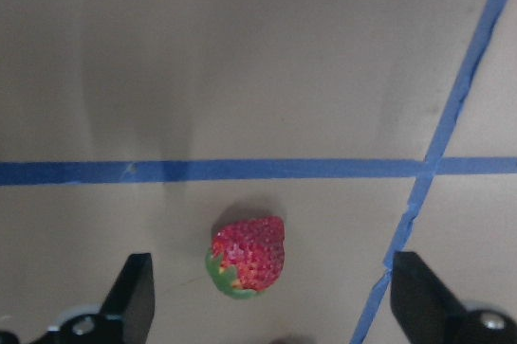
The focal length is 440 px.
Operator: How far from the tips of my gripper is the strawberry at [246, 254], in cm?
Robot: 1.9 centimeters.
